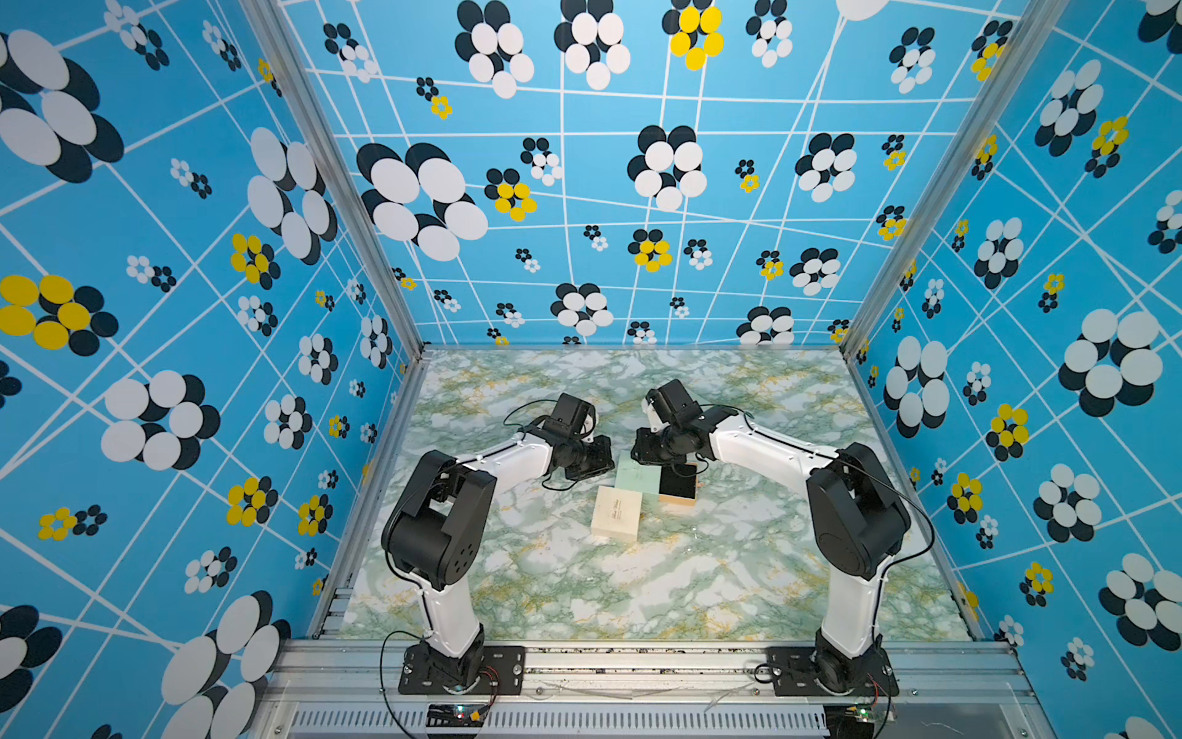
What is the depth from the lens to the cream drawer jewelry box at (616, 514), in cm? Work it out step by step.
Opposite edges: (592, 512), (639, 516)
True span ≈ 9.3 cm
Span in pixels = √((639 − 592)² + (516 − 512)²) = 47 px
Focal length ≈ 450 px
Distance from the camera = focal length × true span / span in pixels = 450 × 9.3 / 47 = 89.0 cm
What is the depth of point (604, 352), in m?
1.22
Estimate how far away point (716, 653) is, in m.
0.78
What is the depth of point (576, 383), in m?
1.15
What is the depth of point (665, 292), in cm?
113.4
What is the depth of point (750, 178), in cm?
92.2
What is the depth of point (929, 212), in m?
0.93
